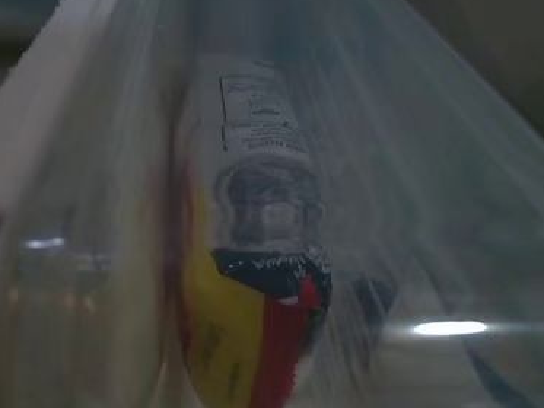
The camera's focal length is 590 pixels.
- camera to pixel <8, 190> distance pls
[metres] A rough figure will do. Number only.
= 0.08
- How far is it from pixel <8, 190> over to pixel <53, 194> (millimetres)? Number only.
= 11
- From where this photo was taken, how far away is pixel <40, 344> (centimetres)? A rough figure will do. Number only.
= 8
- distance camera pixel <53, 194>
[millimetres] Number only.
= 92
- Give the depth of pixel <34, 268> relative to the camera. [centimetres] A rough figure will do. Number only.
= 8
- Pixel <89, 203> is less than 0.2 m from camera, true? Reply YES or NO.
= YES
